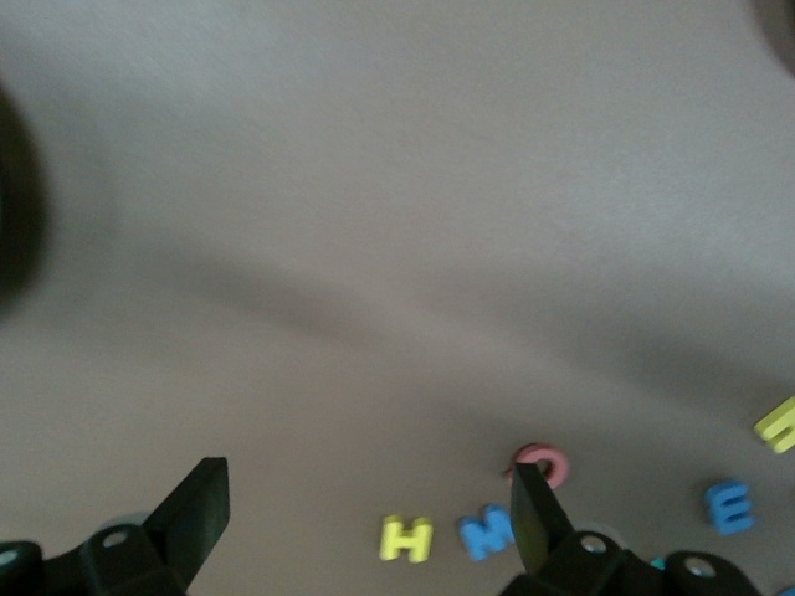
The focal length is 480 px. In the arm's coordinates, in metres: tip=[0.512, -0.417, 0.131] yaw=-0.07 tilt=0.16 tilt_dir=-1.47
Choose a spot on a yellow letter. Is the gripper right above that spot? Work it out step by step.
Yellow letter: pixel (415, 540)
Spot straight below the gripper: (378, 348)
Error right in the image ≈ 0.021 m
Error up in the image ≈ -0.140 m
Image right, in the arm's axes = (cos(yaw), sin(yaw)) = (cos(-0.07), sin(-0.07)) = (0.998, -0.070)
Image up, in the arm's axes = (-sin(yaw), cos(yaw)) = (0.070, 0.998)
Move = error right · image right + error up · image up = 0.021 · (0.998, -0.070) + (-0.140) · (0.070, 0.998) = (0.011, -0.141) m
New position = tip + move = (0.512, -0.417) + (0.011, -0.141) = (0.523, -0.558) m
Length of the move = √(0.011² + (-0.141)²) = 0.141 m
Lined up (within 0.02 m)? 0.141 ≥ 0.02, so no
